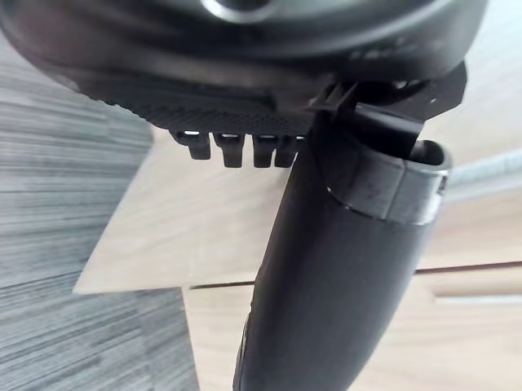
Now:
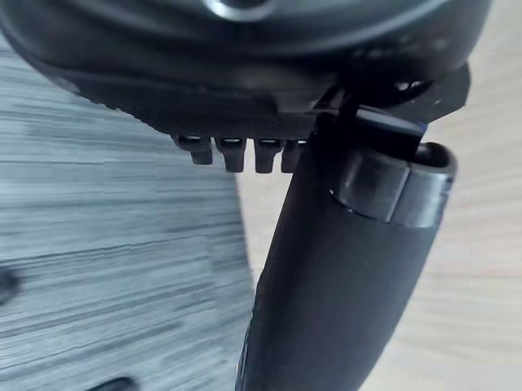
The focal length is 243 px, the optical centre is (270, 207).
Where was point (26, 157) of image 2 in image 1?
out of view
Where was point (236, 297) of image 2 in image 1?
[165, 321]
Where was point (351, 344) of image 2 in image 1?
on the gripper
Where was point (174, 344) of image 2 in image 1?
[94, 382]
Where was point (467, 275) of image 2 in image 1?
hidden
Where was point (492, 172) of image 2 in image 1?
hidden
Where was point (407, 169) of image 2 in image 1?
on the gripper
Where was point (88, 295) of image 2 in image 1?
out of view
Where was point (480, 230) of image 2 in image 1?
hidden
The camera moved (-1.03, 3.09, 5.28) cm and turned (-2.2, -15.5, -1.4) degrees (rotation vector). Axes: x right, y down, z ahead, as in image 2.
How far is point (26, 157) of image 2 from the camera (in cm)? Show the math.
Same point in image 1: out of view, so can't triangulate
Estimated depth ≈ 47.9 cm
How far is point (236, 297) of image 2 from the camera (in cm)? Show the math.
Same point in image 1: (165, 321)
Lens distortion: small
Without the rotation = (165, 321) rotated by (2.2, 15.5, 1.4) degrees = (235, 300)
Parallax in y = 300 - 297 = 3 px, too small to triangulate
Estimated depth ≈ 68.2 cm
